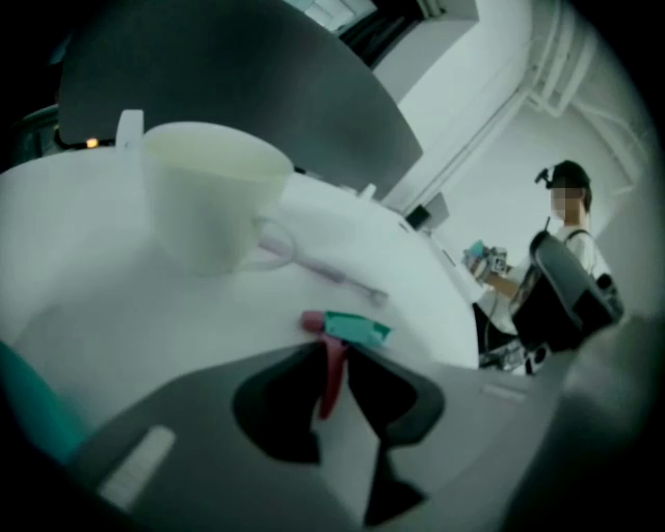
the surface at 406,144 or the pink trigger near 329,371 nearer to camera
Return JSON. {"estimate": "pink trigger near 329,371"}
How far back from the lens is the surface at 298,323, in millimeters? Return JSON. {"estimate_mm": 113}
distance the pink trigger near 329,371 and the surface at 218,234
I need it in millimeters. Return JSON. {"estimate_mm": 107}
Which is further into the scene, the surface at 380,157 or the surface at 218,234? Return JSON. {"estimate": "surface at 380,157"}
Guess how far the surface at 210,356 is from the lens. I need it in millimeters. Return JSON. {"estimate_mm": 67}
